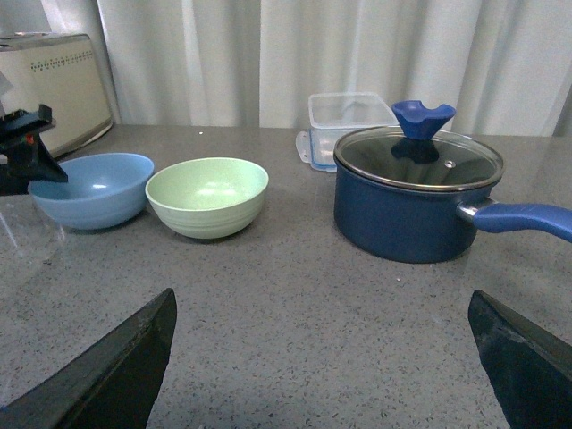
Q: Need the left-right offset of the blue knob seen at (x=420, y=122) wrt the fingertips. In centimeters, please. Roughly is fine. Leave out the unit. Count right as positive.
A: +12
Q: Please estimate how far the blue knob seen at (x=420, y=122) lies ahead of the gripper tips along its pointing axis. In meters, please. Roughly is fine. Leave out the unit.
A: 0.26
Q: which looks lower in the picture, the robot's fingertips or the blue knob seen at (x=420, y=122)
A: the robot's fingertips
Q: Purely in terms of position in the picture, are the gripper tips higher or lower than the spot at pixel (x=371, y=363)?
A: higher
